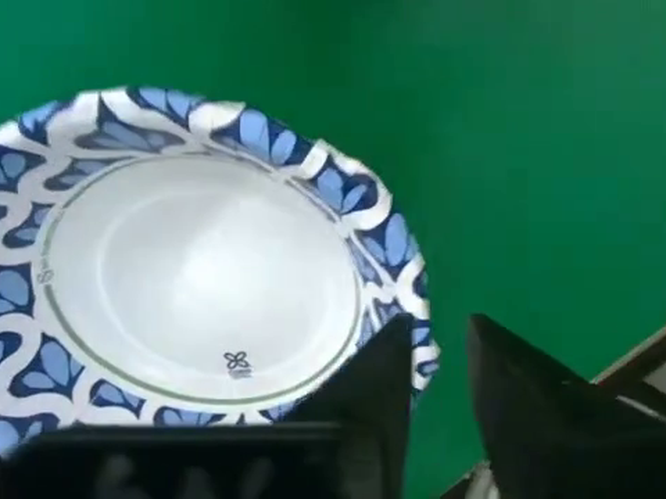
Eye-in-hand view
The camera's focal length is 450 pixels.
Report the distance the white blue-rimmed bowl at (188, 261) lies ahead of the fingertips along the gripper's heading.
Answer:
9.7 centimetres.
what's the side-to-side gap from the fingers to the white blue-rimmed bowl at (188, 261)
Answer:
Should be 10.9 centimetres to the left.
